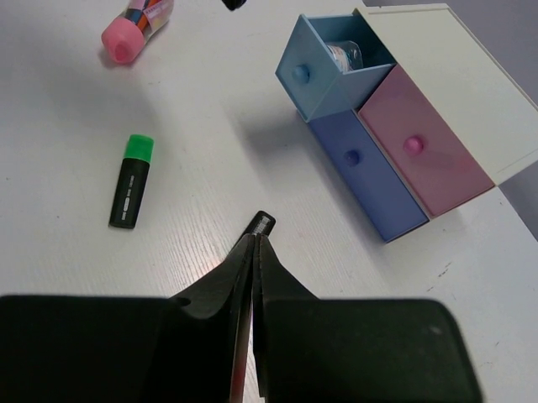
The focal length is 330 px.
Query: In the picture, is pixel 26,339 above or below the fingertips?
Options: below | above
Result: below
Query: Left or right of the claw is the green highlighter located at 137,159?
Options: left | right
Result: left
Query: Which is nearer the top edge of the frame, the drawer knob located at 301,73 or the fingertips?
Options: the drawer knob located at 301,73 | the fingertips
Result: the drawer knob located at 301,73
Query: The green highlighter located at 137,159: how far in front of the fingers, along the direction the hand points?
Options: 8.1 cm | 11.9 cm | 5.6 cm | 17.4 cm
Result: 17.4 cm
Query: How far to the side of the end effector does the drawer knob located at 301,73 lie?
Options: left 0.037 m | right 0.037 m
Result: right 0.037 m
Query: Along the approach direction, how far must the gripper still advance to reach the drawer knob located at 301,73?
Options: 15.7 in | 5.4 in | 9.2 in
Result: 9.2 in
